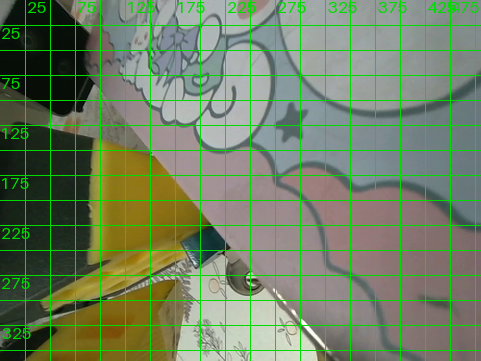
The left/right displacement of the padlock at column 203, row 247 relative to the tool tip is 1.4 cm to the left.
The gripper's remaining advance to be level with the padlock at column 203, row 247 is 0.7 cm.
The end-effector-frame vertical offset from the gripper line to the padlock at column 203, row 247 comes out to 1.3 cm up.
